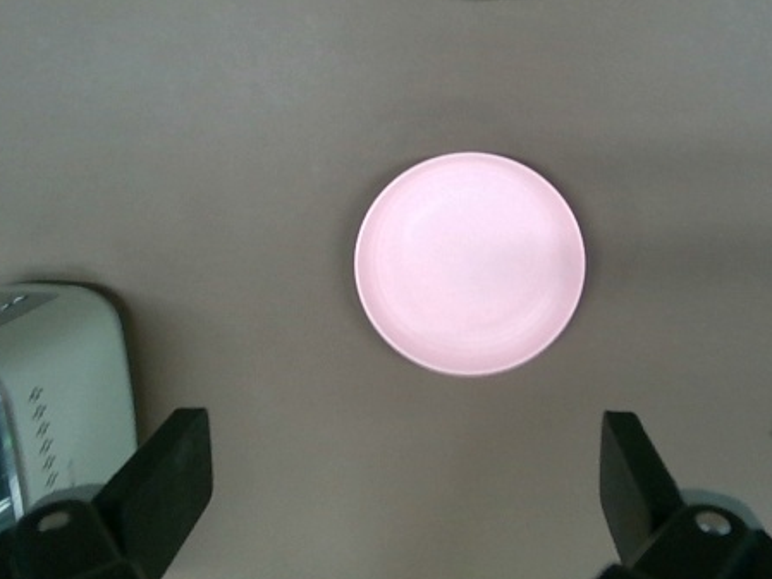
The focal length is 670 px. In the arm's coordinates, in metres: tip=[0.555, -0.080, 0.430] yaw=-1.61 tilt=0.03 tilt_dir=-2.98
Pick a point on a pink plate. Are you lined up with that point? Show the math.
Pink plate: at (470, 265)
Going straight down, the gripper lands at: (433, 214)
Error right in the picture ≈ 0.031 m
Error up in the picture ≈ -0.048 m
Picture right, in the arm's axes = (cos(yaw), sin(yaw)) = (cos(-1.61), sin(-1.61)) = (-0.039, -0.999)
Picture up, in the arm's axes = (-sin(yaw), cos(yaw)) = (0.999, -0.039)
Move = error right * picture right + error up * picture up = 0.031 * (-0.039, -0.999) + (-0.048) * (0.999, -0.039) = (-0.049, -0.029) m
Target = tip + move = (0.555, -0.080) + (-0.049, -0.029) = (0.506, -0.109) m
Distance to move = sqrt((-0.049)^2 + (-0.029)^2) = 0.057 m
Lined up (within 0.02 m)? 0.057 >= 0.02, so no
